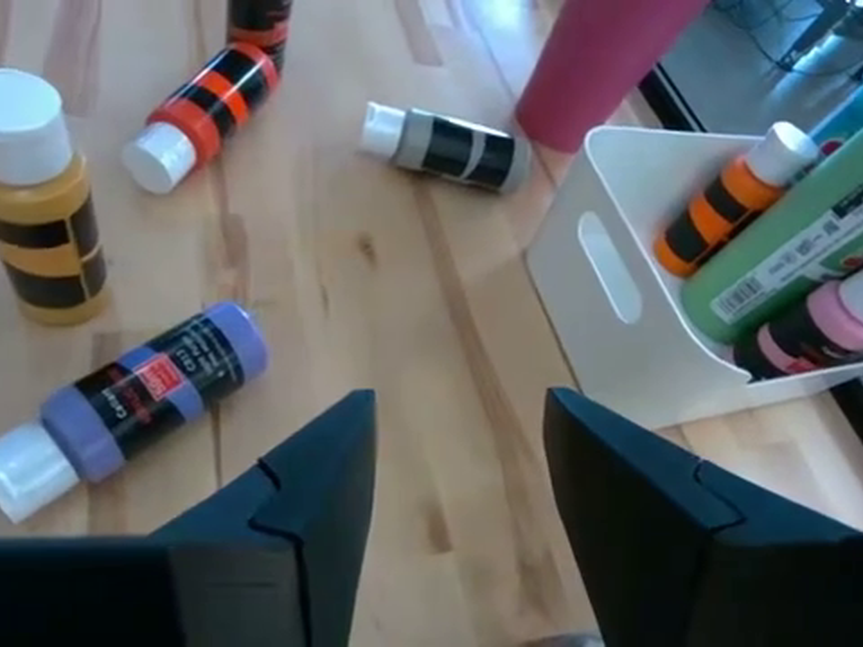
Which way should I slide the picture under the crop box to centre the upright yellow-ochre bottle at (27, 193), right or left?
right
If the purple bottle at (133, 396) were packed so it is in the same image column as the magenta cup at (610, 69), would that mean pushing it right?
yes
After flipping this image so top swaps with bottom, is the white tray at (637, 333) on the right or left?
right
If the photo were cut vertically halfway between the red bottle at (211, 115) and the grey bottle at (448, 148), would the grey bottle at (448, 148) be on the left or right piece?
right
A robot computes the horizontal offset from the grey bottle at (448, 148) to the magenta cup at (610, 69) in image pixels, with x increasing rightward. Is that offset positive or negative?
positive
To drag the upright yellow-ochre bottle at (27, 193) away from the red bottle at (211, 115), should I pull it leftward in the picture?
yes
